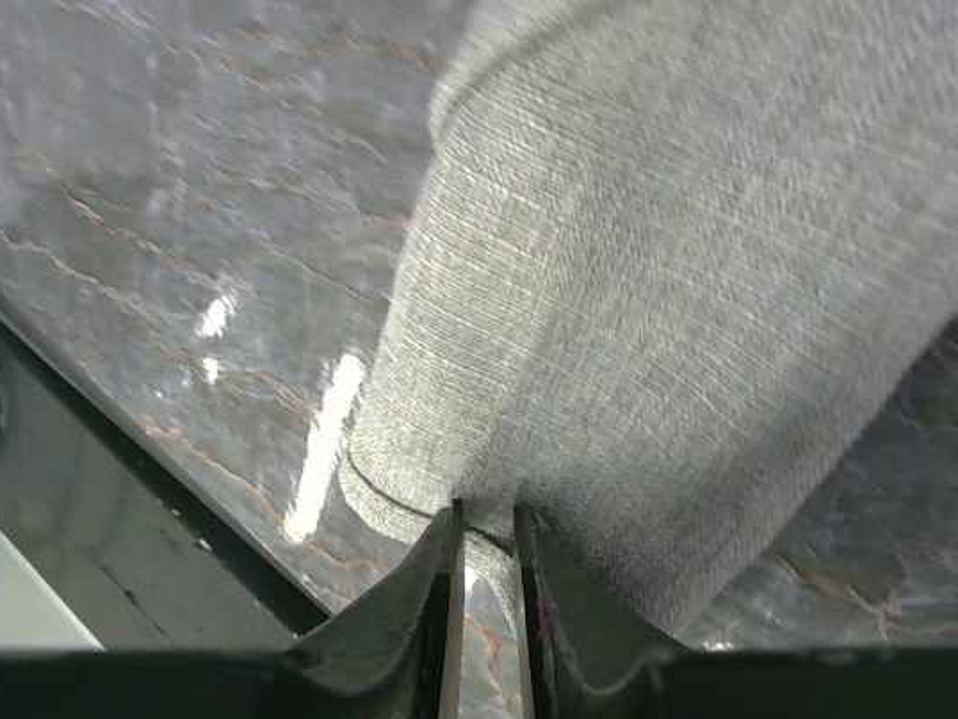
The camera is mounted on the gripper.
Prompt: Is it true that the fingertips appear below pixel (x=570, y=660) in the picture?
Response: no

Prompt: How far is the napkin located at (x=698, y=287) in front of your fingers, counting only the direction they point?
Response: about 16 millimetres

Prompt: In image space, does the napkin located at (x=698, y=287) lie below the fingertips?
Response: no

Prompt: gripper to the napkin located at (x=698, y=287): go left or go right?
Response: right

